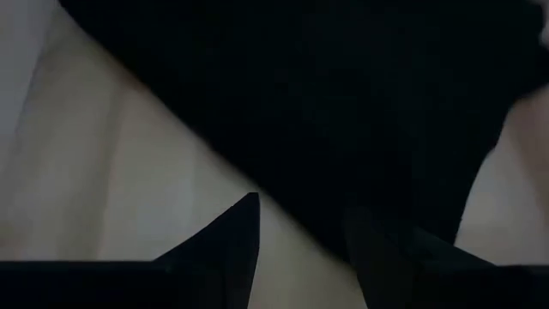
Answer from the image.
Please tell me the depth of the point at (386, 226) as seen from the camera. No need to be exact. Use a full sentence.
From where the picture was taken, the point at (386, 226) is about 8 centimetres away.
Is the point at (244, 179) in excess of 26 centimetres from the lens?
No.
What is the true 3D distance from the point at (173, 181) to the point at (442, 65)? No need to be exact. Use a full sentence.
distance from the point at (173, 181) to the point at (442, 65) is roughly 19 centimetres
